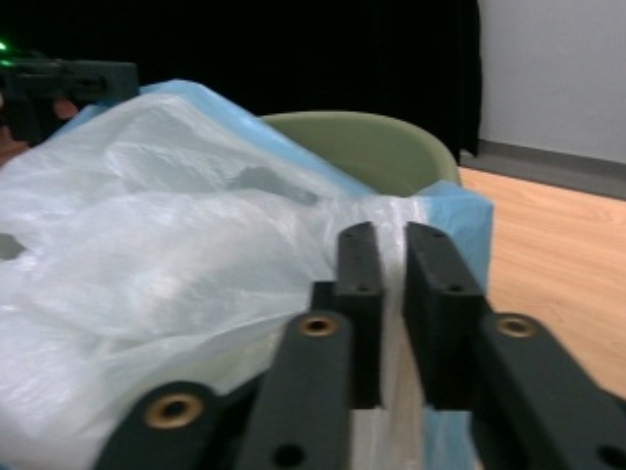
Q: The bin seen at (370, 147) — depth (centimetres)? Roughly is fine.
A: I'd say 24 cm.
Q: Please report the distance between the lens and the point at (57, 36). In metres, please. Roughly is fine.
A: It's about 1.00 m away.
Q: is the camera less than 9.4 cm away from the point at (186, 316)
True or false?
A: false
